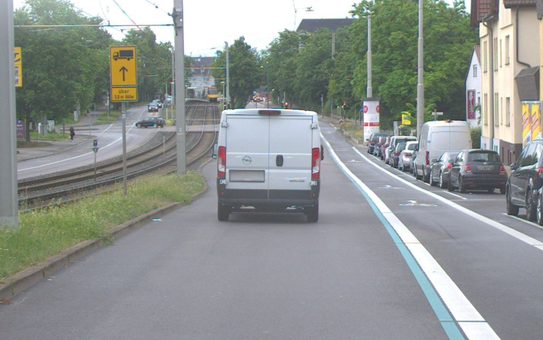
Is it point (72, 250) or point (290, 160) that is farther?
point (290, 160)

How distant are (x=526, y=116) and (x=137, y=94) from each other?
44.8 m

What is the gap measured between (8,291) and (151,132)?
20.5m

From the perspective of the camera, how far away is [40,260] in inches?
681

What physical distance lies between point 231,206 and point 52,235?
986 centimetres

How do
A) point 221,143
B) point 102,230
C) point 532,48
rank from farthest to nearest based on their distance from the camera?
point 532,48 → point 221,143 → point 102,230

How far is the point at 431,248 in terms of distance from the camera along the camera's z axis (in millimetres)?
22465

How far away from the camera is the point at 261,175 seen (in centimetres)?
2890

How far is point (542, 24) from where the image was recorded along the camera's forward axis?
76012 mm

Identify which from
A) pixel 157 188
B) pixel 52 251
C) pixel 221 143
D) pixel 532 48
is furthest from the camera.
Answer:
pixel 532 48

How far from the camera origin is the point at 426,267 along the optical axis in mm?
18866

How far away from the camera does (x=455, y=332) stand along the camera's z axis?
12.5 metres

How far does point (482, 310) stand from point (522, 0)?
207 feet

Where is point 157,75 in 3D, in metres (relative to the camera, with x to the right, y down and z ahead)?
(-2.60, -2.14, 34.58)

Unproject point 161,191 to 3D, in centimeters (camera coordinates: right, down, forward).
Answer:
(-262, 52, 3625)

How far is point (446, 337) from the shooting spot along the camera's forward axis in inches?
481

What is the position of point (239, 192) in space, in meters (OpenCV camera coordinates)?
(-0.60, 0.43, 28.89)

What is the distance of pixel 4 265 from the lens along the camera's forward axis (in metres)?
15.6

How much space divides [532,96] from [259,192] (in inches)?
1944

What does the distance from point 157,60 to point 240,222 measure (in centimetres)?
695

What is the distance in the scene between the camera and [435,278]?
17.5 m

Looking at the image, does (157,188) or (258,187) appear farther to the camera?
(157,188)
